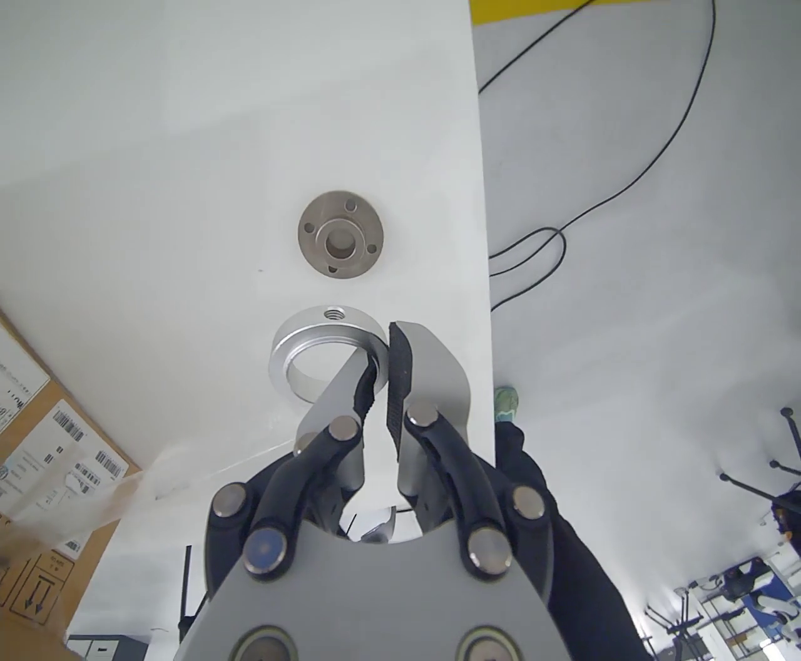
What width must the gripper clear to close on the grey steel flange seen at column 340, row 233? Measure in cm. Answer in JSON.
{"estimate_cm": 5.4}
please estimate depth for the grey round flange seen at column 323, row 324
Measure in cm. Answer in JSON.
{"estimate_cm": 11.4}
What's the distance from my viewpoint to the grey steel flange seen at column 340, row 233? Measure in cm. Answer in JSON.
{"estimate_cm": 18.7}
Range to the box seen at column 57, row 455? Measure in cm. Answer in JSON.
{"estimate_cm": 23.4}
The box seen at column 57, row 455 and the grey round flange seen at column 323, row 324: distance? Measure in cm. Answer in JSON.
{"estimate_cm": 29.5}
